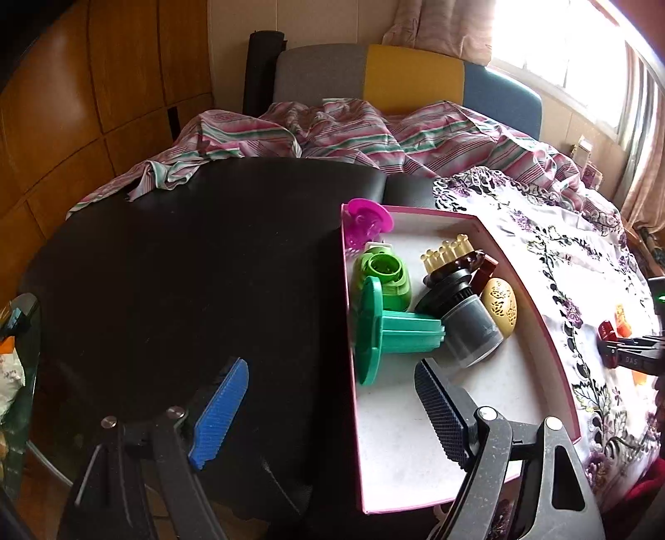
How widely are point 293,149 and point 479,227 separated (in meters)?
0.431

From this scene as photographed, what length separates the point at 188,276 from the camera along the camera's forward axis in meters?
0.260

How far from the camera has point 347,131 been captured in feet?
1.922

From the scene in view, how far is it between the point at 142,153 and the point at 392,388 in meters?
1.189

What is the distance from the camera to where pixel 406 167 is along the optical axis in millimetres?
590

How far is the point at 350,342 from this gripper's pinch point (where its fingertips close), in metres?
0.042

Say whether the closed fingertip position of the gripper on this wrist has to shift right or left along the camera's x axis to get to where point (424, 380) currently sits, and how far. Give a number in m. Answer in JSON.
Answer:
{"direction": "right", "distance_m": 0.042}

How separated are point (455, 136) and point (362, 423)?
739 millimetres

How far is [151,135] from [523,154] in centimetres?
133.5

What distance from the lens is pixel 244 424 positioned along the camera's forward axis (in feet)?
0.529

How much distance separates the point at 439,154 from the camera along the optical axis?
0.580m

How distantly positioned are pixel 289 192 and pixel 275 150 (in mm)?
249

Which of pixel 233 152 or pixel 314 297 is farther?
pixel 233 152

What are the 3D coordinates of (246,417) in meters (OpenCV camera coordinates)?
(-0.062, 0.094, 0.165)

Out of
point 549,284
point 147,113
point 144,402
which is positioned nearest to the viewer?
point 144,402

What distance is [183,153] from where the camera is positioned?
0.499m

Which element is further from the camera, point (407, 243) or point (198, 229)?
point (198, 229)

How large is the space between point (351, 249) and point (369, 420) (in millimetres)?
177

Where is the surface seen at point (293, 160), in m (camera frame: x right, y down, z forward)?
(-0.078, -0.278, 0.490)

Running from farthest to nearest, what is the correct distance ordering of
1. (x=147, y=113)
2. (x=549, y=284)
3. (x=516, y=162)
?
1. (x=147, y=113)
2. (x=516, y=162)
3. (x=549, y=284)

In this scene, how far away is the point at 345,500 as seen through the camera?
0.127 metres

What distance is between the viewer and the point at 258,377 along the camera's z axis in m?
0.187

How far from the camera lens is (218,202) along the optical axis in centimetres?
37.1

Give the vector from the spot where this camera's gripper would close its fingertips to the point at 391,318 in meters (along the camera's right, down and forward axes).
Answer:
(0.041, -0.016, 0.036)

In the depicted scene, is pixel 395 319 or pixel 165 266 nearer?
pixel 395 319

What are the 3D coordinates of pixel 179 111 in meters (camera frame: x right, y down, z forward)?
(-0.718, -0.855, 0.832)

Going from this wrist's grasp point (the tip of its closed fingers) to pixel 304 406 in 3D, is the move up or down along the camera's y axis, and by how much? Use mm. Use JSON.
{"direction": "down", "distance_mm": 50}
